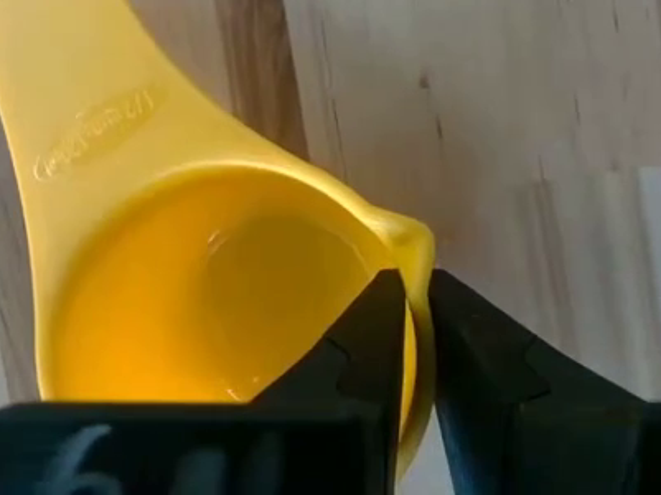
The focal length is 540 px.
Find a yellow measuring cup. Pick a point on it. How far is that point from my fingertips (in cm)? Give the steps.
Where the fingertips would meet: at (419, 296), depth ≈ 11.0 cm
Yellow measuring cup: at (210, 249), depth ≈ 12.1 cm
Ahead = object depth - fingertip depth = 12.1 - 11.0 = 1.1 cm
Right of the fingertips ≈ -4.6 cm
Down from the fingertips ≈ -0.8 cm
Total distance = sqrt(ahead^2 + right^2 + down^2) = sqrt(1.1^2 + (-4.6)^2 + (-0.8)^2) = 4.8 cm
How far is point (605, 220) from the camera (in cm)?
13.0
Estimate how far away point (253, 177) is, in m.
0.10
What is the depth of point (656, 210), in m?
0.13
